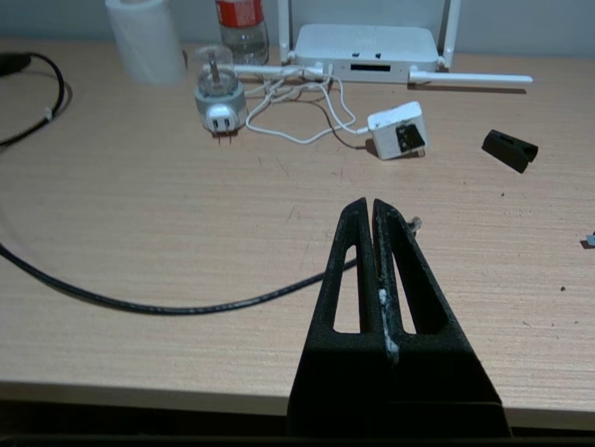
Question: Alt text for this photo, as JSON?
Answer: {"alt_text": "A black gripper over a light wooden table with a white router, plugs and cables."}

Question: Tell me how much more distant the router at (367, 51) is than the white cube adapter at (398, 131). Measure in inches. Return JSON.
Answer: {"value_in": 6.1}

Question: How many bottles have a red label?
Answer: Just one.

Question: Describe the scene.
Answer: A black gripper points forward over a light wood-grain table. Toward the back are a white cylinder, a clear bottle with a red label, a white router and some plugs with a thin white cable. A black cable curves across the table, and a small black piece lies on the right.

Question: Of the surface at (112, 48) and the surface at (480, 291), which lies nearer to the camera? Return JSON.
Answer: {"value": "surface at (480, 291)"}

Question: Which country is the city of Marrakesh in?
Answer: Marrakesh is in Morocco.

